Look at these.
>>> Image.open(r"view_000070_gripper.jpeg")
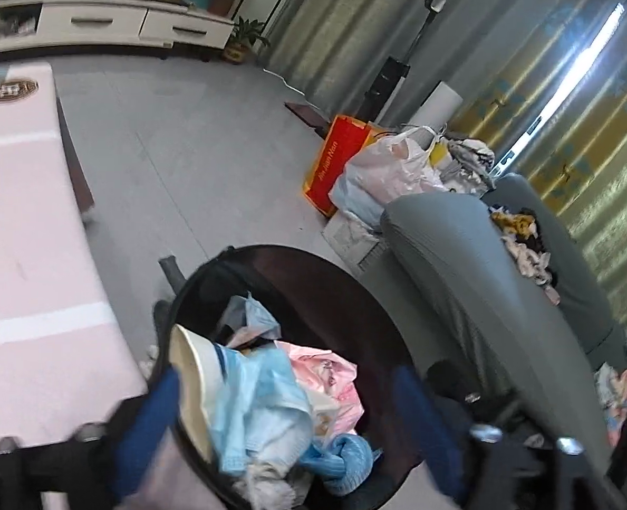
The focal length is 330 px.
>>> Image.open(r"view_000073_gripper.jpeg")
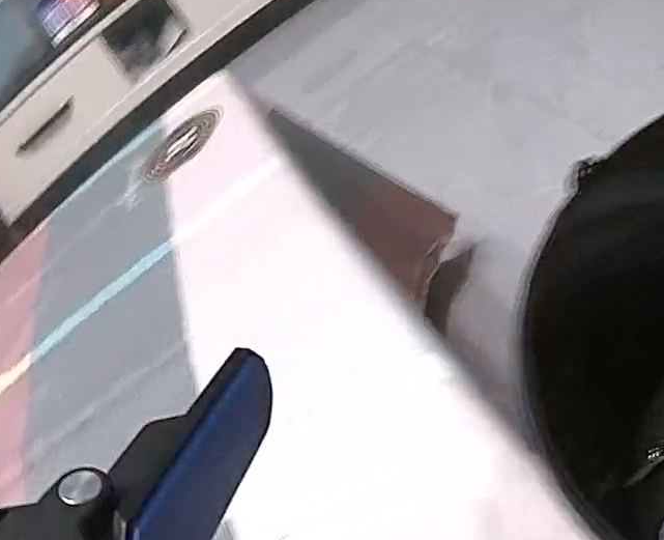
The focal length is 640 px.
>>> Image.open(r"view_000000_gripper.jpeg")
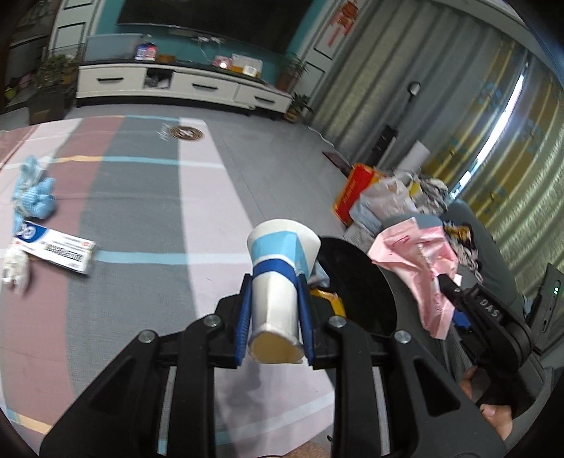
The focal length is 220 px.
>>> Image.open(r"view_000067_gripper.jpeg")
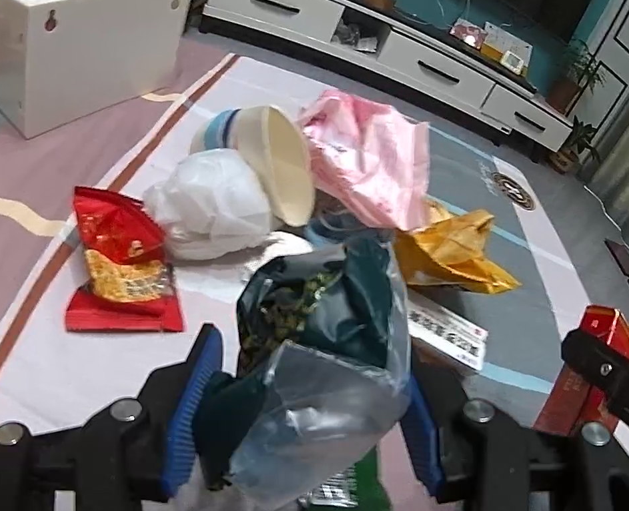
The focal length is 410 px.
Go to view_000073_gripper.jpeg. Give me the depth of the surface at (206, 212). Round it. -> 43 cm
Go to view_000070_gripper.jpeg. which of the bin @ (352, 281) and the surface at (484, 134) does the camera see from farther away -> the surface at (484, 134)
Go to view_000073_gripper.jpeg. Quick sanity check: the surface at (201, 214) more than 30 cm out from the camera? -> yes
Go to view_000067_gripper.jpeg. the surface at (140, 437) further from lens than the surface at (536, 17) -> no
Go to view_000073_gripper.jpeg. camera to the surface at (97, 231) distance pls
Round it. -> 52 cm
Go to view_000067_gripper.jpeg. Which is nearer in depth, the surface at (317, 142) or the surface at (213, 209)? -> the surface at (213, 209)
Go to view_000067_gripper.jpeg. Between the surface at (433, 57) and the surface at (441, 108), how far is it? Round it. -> 29 cm
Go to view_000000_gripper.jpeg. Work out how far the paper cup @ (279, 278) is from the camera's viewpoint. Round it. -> 10 cm
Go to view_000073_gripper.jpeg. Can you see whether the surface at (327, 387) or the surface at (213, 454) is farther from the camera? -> the surface at (327, 387)
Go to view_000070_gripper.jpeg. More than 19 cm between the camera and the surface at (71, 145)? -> yes
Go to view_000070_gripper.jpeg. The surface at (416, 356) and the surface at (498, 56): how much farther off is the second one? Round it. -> 64 cm
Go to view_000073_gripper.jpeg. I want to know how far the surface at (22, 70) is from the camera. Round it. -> 181 cm
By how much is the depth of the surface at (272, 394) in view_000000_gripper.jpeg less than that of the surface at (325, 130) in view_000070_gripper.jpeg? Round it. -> 170 cm
